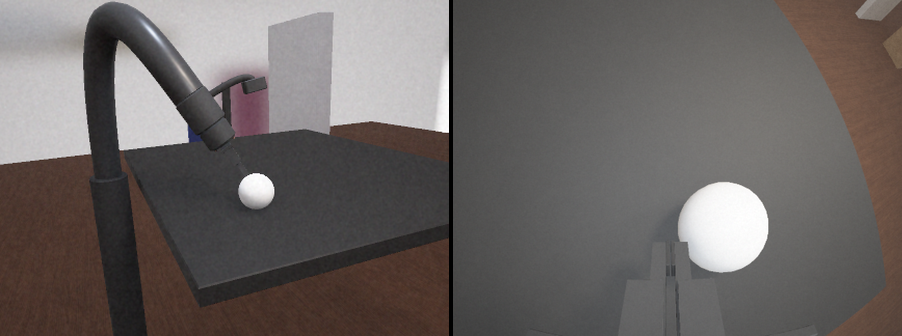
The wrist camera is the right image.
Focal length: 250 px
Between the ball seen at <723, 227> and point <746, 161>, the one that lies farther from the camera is point <746, 161>.
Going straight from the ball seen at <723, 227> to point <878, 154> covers 1.523 metres.
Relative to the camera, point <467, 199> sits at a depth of 0.187 metres.
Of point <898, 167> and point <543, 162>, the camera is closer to point <543, 162>.
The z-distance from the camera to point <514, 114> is 0.209 metres.
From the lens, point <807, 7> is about 1.291 metres away.
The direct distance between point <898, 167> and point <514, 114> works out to 1.822 metres.
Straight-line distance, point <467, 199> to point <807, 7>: 1.938 metres.
